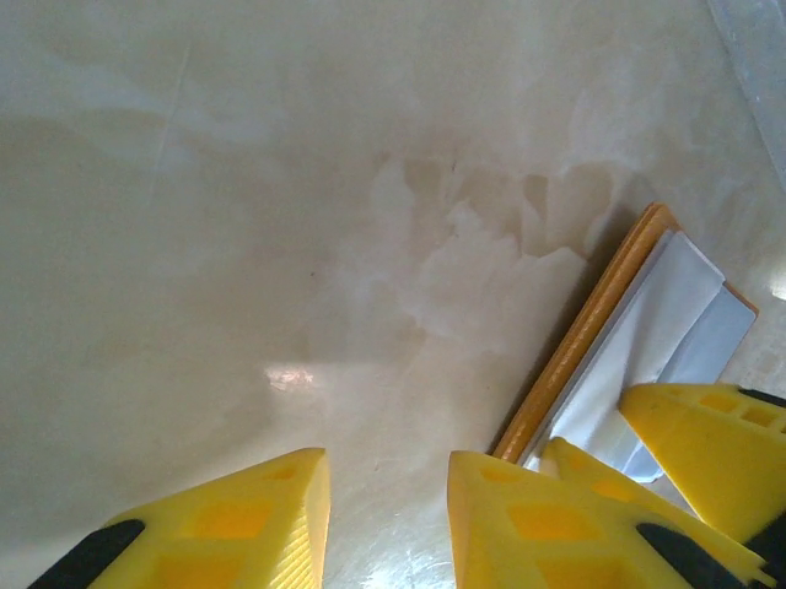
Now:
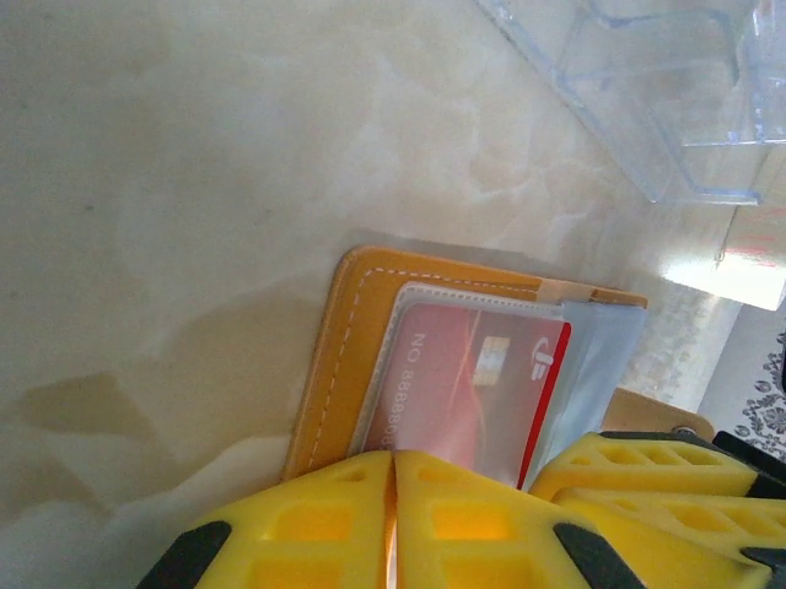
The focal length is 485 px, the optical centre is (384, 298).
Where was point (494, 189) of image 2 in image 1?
[698, 144]
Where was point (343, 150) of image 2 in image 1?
[646, 98]
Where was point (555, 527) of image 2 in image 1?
on the gripper
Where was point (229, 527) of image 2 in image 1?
on the gripper
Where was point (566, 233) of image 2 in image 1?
[727, 193]
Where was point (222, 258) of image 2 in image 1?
[594, 139]
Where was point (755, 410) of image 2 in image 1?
out of view
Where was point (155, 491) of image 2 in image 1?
[535, 254]
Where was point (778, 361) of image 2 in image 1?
out of view
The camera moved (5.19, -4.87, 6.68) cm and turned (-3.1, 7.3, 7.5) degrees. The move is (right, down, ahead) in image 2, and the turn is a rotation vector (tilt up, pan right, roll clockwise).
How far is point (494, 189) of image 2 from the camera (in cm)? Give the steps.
Match in image 1: (698, 144)
Lens distortion: small
Without the rotation = (698, 144) rotated by (3.1, -7.3, -7.5) degrees = (599, 92)
Disparity in x = 599 - 494 = 105 px
Pixels from centre = 599 - 384 = 215 px
Depth = (focal length * move right - pixels from centre * move ahead) / disparity = (485 * 5.19 - 215 * 6.68) / 105 = (2517.15 - 1436.2) / 105 = 1080.95 / 105 = 10.3 cm
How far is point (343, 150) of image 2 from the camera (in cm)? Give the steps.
Match in image 1: (646, 98)
Lens distortion: small
Without the rotation = (646, 98) rotated by (3.1, -7.3, -7.5) degrees = (548, 51)
Disparity in x = 548 - 343 = 205 px
Pixels from centre = 548 - 384 = 164 px
Depth = (focal length * move right - pixels from centre * move ahead) / disparity = (485 * 5.19 - 164 * 6.68) / 205 = (2517.15 - 1095.52) / 205 = 1421.63 / 205 = 6.9 cm
